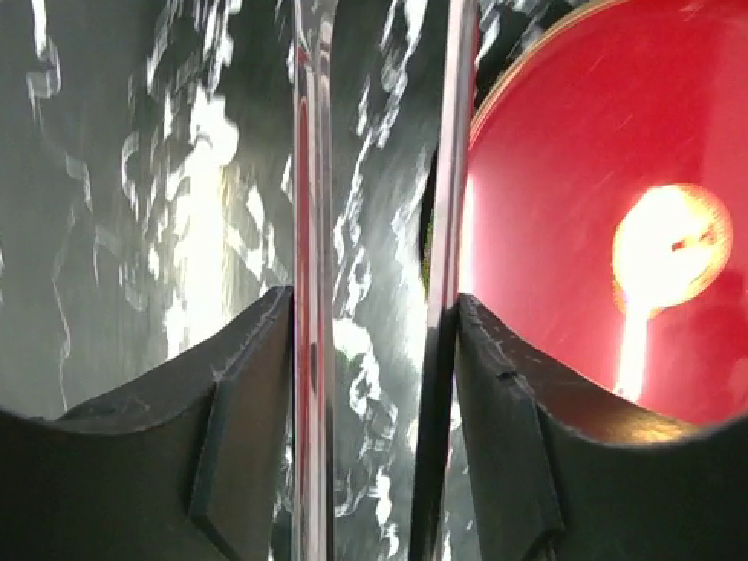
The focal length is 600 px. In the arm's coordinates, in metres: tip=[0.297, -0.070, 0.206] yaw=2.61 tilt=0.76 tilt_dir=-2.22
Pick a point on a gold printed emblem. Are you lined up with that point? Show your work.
Gold printed emblem: pixel (672, 245)
Where the gripper would land if lowered vertically: (341, 224)
Offset right in the image ≈ 0.201 m
Offset up in the image ≈ -0.012 m
Image right, in the arm's axes = (cos(yaw), sin(yaw)) = (cos(2.61), sin(2.61)) = (-0.862, 0.507)
Image up, in the arm's axes = (-sin(yaw), cos(yaw)) = (-0.507, -0.862)
Move = offset right × image right + offset up × image up = 0.201 × (-0.862, 0.507) + (-0.012) × (-0.507, -0.862) = (-0.167, 0.112) m
New position = tip + move = (0.297, -0.070) + (-0.167, 0.112) = (0.130, 0.042) m
Length of the move = √((-0.167)² + 0.112²) = 0.201 m
Lined up (within 0.02 m)? 0.201 ≥ 0.02, so no
